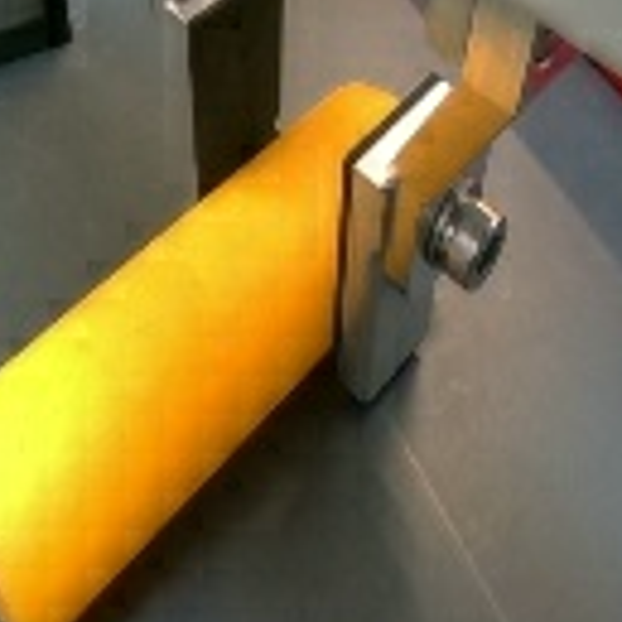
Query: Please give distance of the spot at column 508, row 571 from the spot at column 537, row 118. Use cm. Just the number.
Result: 9.8
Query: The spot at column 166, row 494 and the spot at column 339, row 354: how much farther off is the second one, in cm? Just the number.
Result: 2.2
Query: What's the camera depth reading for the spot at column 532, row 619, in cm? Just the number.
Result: 11.9
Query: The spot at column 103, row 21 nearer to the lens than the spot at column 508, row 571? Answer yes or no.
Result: No
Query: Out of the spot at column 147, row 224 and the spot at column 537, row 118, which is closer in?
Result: spot at column 147, row 224
